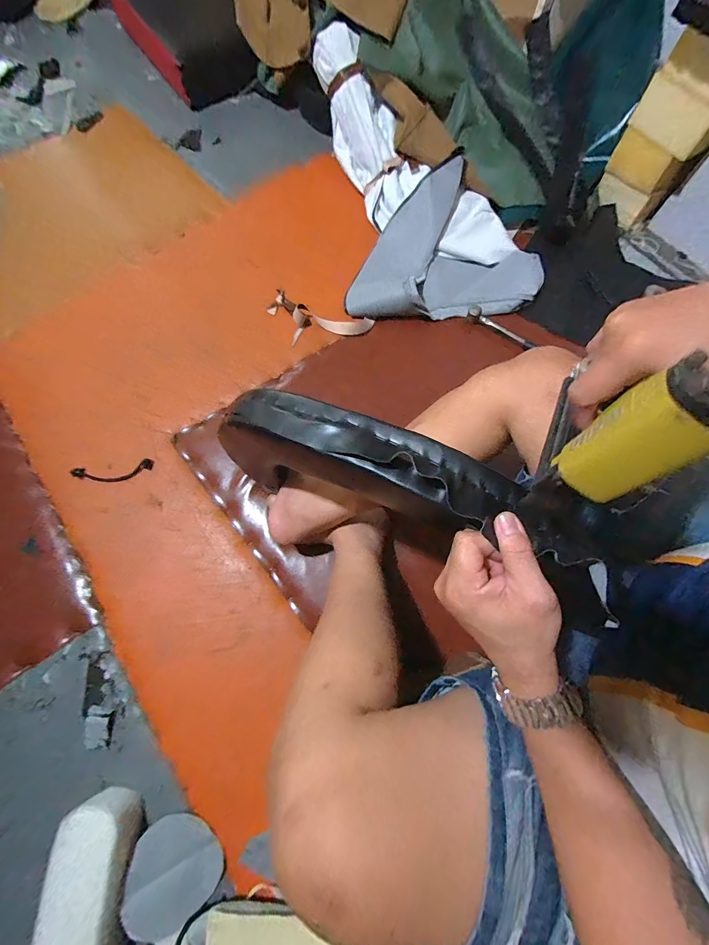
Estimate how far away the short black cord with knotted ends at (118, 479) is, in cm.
70.5
